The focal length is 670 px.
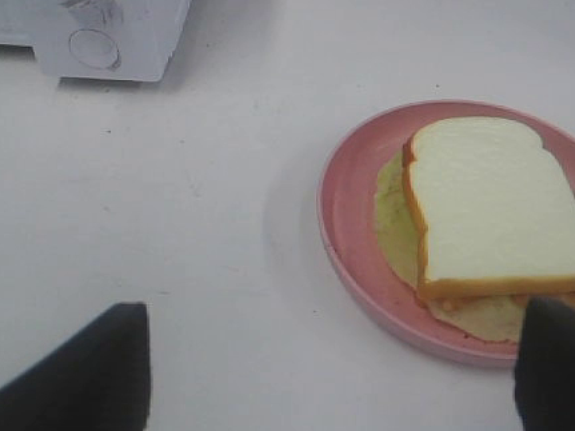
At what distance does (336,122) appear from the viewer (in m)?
0.520

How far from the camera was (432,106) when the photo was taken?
1.620 ft

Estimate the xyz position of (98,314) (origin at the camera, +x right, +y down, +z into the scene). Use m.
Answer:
(-0.113, 0.059, 0.415)

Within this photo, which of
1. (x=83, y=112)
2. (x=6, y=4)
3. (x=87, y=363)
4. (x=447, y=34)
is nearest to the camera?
(x=87, y=363)

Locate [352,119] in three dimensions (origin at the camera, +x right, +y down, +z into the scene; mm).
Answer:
(52, -76, 522)

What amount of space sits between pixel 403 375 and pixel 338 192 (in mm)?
134

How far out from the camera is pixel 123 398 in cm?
10.7

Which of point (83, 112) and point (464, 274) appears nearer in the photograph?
point (464, 274)

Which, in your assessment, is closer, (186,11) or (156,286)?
(156,286)

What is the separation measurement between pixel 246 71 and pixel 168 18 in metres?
0.076

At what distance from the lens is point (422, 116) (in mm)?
492

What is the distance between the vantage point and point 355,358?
0.393 metres

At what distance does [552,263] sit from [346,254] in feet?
0.415

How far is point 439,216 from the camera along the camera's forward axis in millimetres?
404

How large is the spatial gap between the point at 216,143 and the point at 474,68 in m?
0.234

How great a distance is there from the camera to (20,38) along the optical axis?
0.502m

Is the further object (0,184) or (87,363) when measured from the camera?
(0,184)

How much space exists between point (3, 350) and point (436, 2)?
473 millimetres

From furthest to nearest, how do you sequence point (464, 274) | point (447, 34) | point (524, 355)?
point (447, 34) > point (464, 274) > point (524, 355)

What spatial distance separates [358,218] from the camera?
45.0 centimetres

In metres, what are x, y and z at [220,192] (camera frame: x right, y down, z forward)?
(-0.047, -0.016, 0.475)

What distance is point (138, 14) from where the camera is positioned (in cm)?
47.6

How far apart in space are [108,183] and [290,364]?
0.190 m
